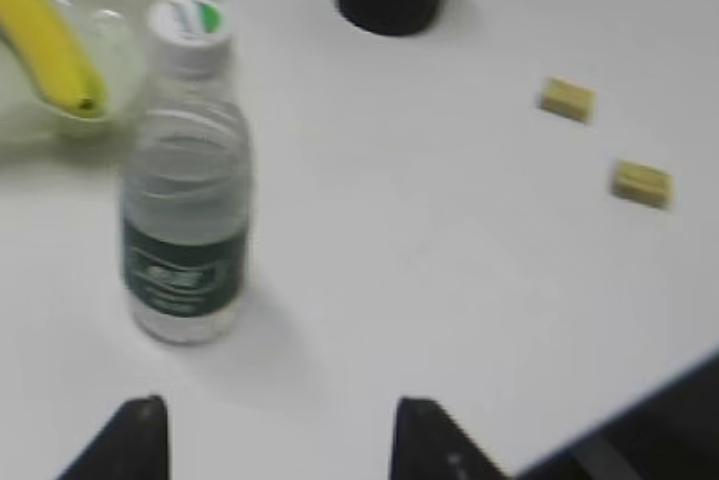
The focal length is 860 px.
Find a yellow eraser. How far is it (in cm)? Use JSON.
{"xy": [563, 99], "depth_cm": 55.7}
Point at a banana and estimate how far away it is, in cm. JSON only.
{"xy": [60, 69], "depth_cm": 47.6}
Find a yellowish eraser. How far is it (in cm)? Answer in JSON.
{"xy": [640, 184], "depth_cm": 51.2}
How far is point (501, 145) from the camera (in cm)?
53.9
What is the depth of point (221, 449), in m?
0.384
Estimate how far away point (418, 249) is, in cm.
47.4
